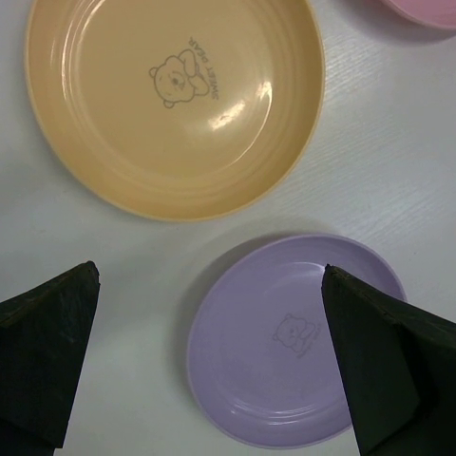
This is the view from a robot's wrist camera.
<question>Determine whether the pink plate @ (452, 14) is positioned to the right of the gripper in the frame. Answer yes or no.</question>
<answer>yes</answer>
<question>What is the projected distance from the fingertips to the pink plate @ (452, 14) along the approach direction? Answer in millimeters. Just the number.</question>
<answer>233</answer>
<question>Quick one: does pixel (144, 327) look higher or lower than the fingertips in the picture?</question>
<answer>lower</answer>
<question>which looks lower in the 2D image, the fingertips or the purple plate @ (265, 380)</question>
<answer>the purple plate @ (265, 380)</answer>
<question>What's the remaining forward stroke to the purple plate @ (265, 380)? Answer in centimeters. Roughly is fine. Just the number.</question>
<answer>3</answer>
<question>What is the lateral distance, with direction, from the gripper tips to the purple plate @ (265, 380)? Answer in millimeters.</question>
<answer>right: 39</answer>
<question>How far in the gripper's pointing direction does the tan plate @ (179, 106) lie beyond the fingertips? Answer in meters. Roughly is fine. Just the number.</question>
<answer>0.16</answer>
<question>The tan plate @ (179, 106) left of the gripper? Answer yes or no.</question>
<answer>yes</answer>
